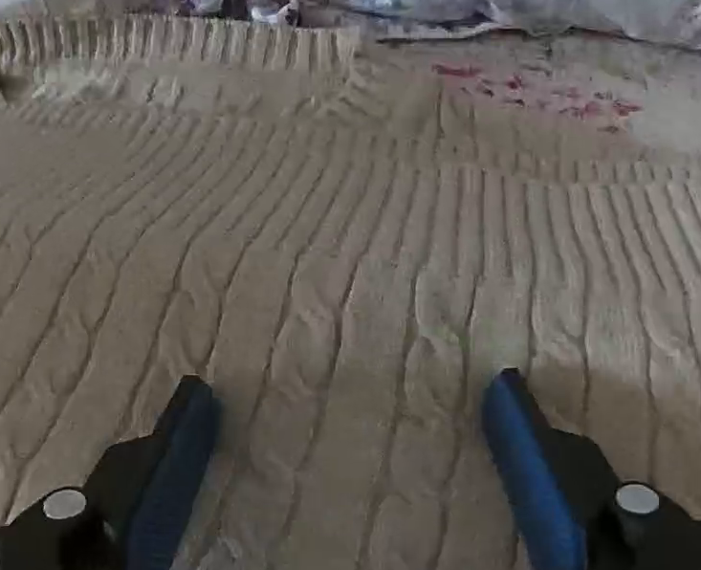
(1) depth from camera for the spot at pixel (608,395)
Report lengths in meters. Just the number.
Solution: 0.117
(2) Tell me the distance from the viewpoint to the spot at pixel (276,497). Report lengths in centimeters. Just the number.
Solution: 10.4
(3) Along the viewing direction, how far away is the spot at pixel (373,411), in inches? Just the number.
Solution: 4.6
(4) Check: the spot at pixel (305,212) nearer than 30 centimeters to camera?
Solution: Yes
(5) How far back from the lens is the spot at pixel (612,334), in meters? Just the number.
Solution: 0.128
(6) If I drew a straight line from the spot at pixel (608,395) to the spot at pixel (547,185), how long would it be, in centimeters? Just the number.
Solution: 7.8
